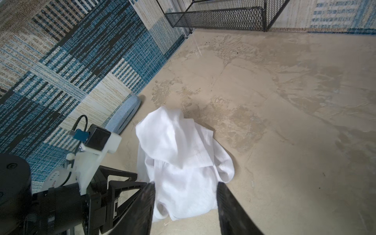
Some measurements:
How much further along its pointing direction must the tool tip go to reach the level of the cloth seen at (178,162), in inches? 3.8
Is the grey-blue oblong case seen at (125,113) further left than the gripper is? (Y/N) Y
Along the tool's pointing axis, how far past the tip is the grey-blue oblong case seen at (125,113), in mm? 329
